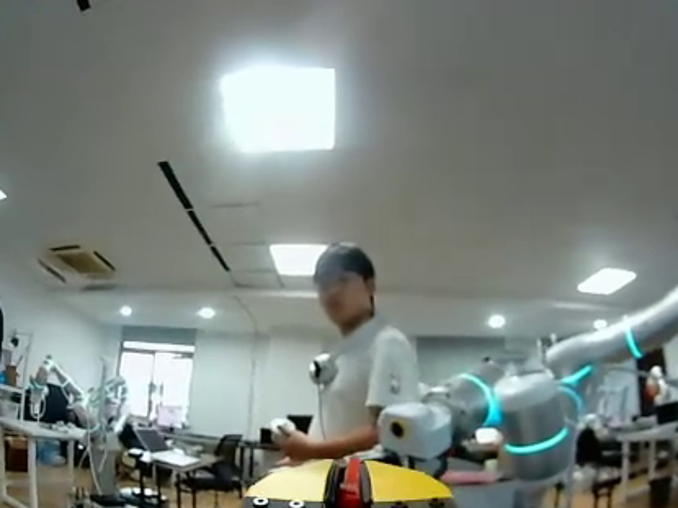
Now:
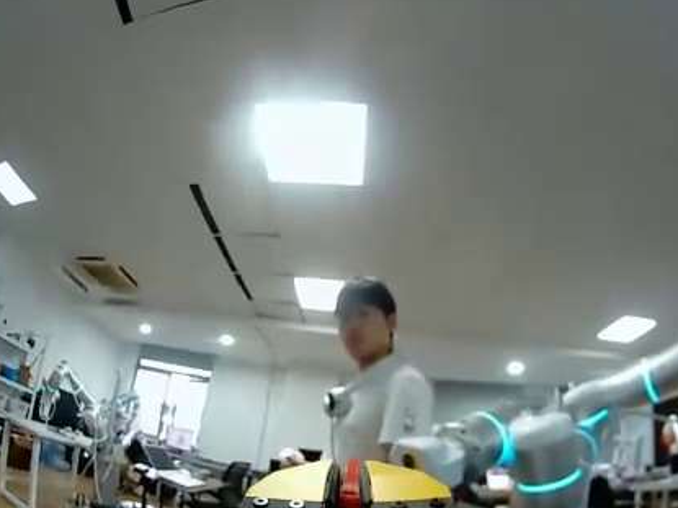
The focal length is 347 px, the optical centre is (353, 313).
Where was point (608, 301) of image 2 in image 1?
[587, 255]
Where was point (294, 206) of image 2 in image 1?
[266, 174]
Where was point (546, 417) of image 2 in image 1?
[530, 377]
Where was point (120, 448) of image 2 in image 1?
[113, 435]
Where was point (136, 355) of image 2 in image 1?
[119, 338]
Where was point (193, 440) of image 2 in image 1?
[183, 416]
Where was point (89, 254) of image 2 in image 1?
[63, 243]
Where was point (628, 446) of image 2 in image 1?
[612, 396]
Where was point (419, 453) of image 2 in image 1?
[406, 421]
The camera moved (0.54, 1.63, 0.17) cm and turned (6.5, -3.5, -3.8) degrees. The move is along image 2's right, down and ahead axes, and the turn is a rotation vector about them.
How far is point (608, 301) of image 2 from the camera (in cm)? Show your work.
In image 1: (587, 255)
Lens distortion: too large to triangulate
Estimated depth ≈ 291.9 cm
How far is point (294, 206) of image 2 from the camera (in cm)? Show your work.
In image 1: (266, 174)
Lens distortion: too large to triangulate
Estimated depth ≈ 227.9 cm
